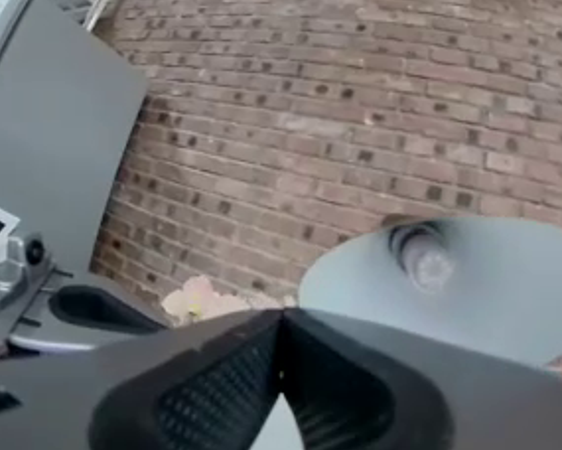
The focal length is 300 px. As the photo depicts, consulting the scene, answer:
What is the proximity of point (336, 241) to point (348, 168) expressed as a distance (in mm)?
202

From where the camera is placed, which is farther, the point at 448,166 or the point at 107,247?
the point at 107,247

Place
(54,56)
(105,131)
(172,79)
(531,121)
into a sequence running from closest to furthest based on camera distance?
(54,56) → (531,121) → (105,131) → (172,79)

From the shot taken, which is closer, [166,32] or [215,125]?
[215,125]

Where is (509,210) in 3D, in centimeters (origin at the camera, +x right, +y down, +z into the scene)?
(59.9, -1.2, 68.1)

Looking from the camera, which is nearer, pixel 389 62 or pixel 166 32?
pixel 389 62

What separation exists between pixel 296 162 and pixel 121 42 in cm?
104.0

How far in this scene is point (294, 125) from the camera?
847 mm

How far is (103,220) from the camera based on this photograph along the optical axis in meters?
1.04

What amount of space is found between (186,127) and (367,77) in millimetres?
621

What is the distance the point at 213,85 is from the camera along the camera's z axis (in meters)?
0.94

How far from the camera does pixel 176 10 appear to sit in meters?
1.02

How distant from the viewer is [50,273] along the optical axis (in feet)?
0.66

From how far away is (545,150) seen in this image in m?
0.65

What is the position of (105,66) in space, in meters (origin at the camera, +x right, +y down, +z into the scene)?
(-0.538, -0.453, 0.736)

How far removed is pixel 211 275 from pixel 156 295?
219 mm

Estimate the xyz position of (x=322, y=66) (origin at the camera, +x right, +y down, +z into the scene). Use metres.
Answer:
(0.131, -0.486, 0.830)

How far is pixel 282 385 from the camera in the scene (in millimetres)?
114

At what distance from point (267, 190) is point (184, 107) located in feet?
1.45

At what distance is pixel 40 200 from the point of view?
27.81 inches

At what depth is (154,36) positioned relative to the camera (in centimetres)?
104.1

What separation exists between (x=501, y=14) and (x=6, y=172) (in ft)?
4.96

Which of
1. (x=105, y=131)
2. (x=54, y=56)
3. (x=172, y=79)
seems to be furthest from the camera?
(x=172, y=79)
